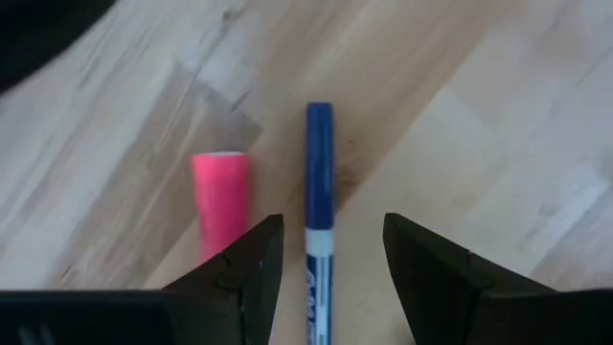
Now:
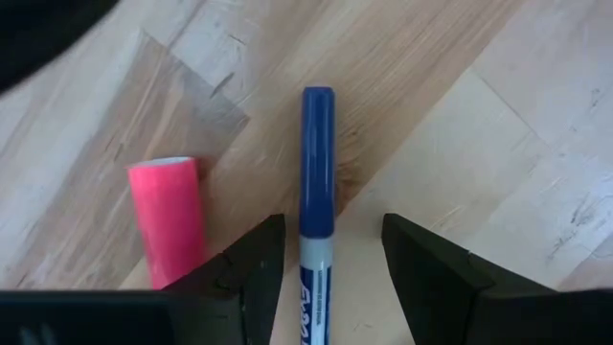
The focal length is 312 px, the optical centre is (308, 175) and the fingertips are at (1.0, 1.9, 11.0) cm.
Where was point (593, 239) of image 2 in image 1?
[560, 228]
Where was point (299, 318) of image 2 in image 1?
[305, 300]
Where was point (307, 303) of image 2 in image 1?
[313, 286]
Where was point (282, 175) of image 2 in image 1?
[290, 177]
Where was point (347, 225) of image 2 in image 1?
[347, 219]
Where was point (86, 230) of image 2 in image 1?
[124, 226]
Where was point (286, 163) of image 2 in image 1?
[294, 166]
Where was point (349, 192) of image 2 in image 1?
[347, 191]
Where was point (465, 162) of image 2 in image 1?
[443, 167]
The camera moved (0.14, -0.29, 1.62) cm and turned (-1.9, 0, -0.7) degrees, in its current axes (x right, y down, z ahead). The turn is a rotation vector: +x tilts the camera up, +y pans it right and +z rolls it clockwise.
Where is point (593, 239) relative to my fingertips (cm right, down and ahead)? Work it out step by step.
Match in image 1: (560, 228)
Lens distortion: small
Corrected for the turn = (560, 228) rotated by (1.9, 0, 0.7) degrees = (558, 220)
Parallax in x = 558 - 593 = -35 px
Pixels from centre = 558 - 308 = 250 px
Depth = (focal length * move right - pixels from centre * move ahead) / parallax = (312 * 0.14 - 250 * 1.62) / (-35) = (43.68 - 405) / (-35) = -361.32 / (-35) = 10.3 cm
Right of the camera ≈ 9.6 cm
Down from the camera ≈ 2.1 cm
From the fingertips = (right, down, depth) - fingertips = (9.6, 2.1, 10.3) - (1.0, 1.9, 11.0) = (8.6, 0.2, -0.7) cm
Between the fingers? no
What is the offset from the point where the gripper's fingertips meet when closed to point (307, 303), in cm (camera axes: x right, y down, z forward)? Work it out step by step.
Match in image 1: (313, 286)
Lens distortion: small
Corrected for the turn = (313, 286) rotated by (1.9, 0, 0.7) degrees = (312, 275)
Parallax in y = 275 - 303 = -28 px
Pixels from centre = 275 - 175 = 100 px
Depth = (focal length * move down - pixels from centre * move ahead) / parallax = (312 * (-0.29) - 100 * 1.62) / (-28) = (-90.48 - 162) / (-28) = -252.48 / (-28) = 9.0 cm
Right of the camera = (x - centre x) * depth / focal length = (307 - 308) * 9.0 / 312 = 0.0 cm
Down from the camera = (y - centre y) * depth / focal length = (303 - 175) * 9.0 / 312 = 3.7 cm
From the fingertips = (right, down, depth) - fingertips = (0.0, 3.7, 9.0) - (1.0, 1.9, 11.0) = (-1.0, 1.8, -2.0) cm
Between the fingers? maybe
